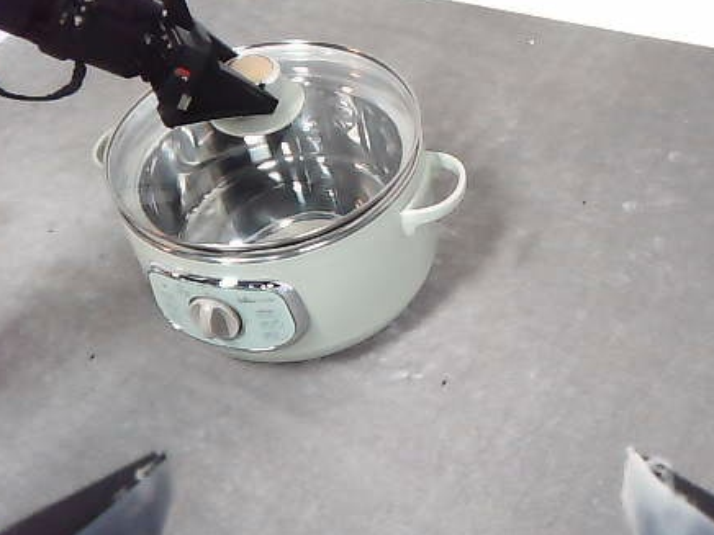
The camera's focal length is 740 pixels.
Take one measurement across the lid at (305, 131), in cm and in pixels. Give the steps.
Physical size ≈ 22.9 cm
Opposite edges: (126, 218), (405, 83)
Size in pixels = sqrt((405 - 126)^2 + (218 - 83)^2) = 310 px
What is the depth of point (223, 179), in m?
0.631
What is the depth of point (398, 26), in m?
0.884
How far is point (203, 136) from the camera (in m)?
0.605
